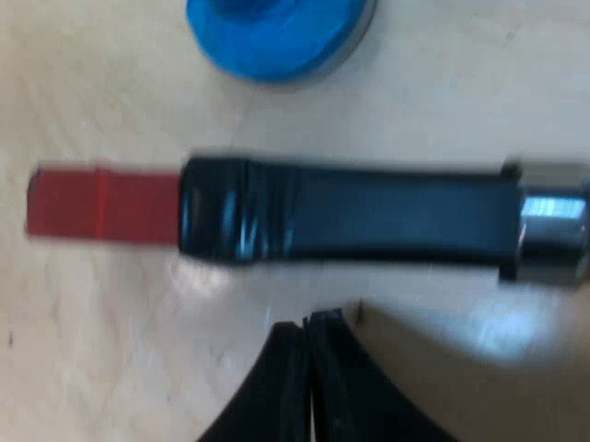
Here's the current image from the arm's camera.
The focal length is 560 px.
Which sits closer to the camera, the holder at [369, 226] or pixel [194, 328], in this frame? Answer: Comparing how far the holder at [369, 226] and pixel [194, 328] are from the camera, the nearer is the holder at [369, 226].
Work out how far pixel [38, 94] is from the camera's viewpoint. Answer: The depth of pixel [38, 94] is 18.4 cm.
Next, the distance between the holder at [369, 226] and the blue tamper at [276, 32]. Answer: distance from the holder at [369, 226] to the blue tamper at [276, 32] is roughly 5.7 cm
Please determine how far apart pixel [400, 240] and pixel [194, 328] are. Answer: The 3D distance between pixel [400, 240] and pixel [194, 328] comes to 6.8 cm.
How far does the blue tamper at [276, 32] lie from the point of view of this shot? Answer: The blue tamper at [276, 32] lies at roughly 13.5 cm from the camera.
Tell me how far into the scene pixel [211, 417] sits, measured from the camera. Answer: The camera sees pixel [211, 417] at a depth of 14.3 cm.
